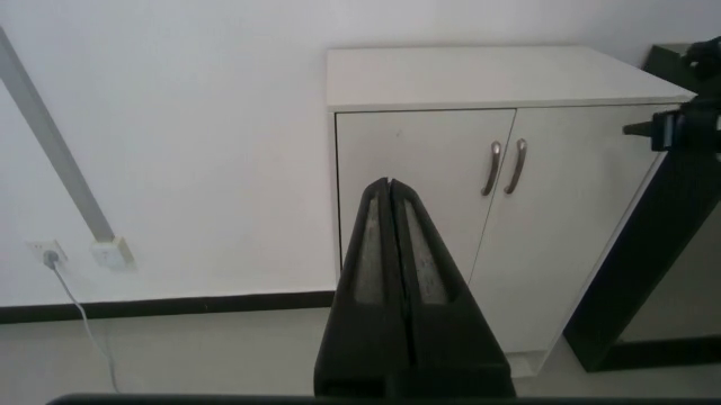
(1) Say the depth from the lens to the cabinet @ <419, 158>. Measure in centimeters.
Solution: 50.0
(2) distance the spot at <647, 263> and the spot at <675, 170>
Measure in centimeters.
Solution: 19.7
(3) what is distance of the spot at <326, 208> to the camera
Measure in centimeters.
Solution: 89.1
